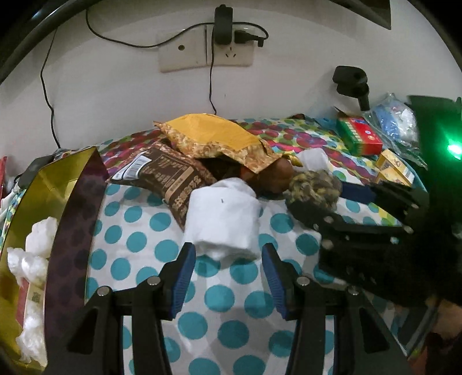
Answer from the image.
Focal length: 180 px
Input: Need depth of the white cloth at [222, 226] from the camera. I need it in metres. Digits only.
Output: 0.124
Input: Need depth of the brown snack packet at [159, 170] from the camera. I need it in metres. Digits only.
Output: 0.154
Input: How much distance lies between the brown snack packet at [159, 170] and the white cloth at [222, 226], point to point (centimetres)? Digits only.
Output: 8.1
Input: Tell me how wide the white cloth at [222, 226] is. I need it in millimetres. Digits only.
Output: 57
